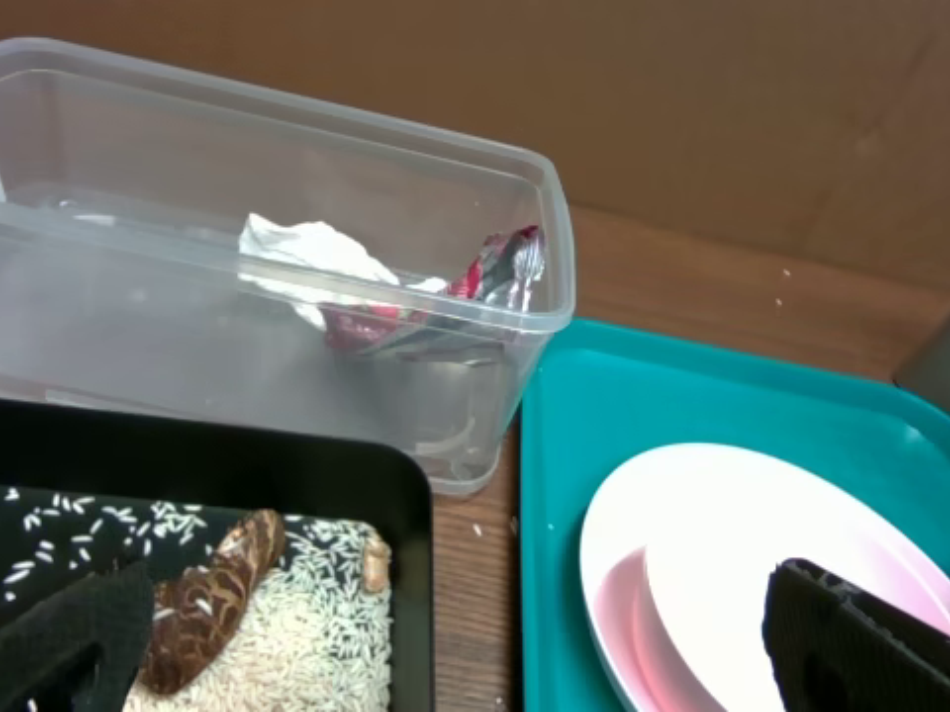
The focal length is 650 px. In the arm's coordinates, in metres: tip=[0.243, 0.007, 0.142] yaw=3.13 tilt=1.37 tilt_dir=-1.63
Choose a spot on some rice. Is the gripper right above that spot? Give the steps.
Rice: pixel (303, 661)
Where the gripper would land: below the picture
Error right in the picture ≈ -0.023 m
Error up in the picture ≈ 0.058 m
Picture right, in the arm's axes = (cos(yaw), sin(yaw)) = (cos(3.13), sin(3.13)) = (-1.000, 0.012)
Picture up, in the arm's axes = (-sin(yaw), cos(yaw)) = (-0.012, -1.000)
Move = error right · picture right + error up · picture up = -0.023 · (-1.000, 0.012) + 0.058 · (-0.012, -1.000) = (0.022, -0.058) m
New position = tip + move = (0.243, 0.007) + (0.022, -0.058) = (0.265, -0.051) m
Length of the move = √(0.022² + (-0.058)²) = 0.062 m
Lined up (within 0.02 m)? 0.062 ≥ 0.02, so no
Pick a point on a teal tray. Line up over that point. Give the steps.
Teal tray: pixel (632, 392)
Where the gripper would land: below the picture
Error right in the picture ≈ 0.141 m
Error up in the picture ≈ 0.245 m
Picture right, in the arm's axes = (cos(yaw), sin(yaw)) = (cos(3.13), sin(3.13)) = (-1.000, 0.012)
Picture up, in the arm's axes = (-sin(yaw), cos(yaw)) = (-0.012, -1.000)
Move = error right · picture right + error up · picture up = 0.141 · (-1.000, 0.012) + 0.245 · (-0.012, -1.000) = (-0.144, -0.243) m
New position = tip + move = (0.243, 0.007) + (-0.144, -0.243) = (0.099, -0.236) m
Length of the move = √((-0.144)² + (-0.243)²) = 0.282 m
Already lined up (within 0.02 m)? 0.282 ≥ 0.02, so no
